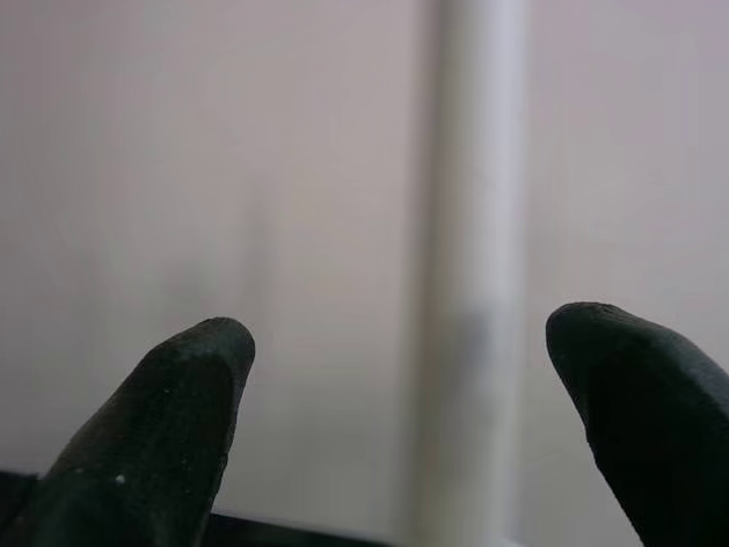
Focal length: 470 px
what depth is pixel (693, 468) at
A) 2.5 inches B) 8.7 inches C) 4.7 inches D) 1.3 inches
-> A
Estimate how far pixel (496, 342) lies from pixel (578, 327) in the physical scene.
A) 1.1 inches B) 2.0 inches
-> A
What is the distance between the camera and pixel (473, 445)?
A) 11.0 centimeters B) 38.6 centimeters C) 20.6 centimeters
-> A
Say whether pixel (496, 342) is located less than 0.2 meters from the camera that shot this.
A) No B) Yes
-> B
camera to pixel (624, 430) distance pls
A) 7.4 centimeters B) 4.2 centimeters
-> A
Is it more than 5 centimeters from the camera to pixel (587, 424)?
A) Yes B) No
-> A
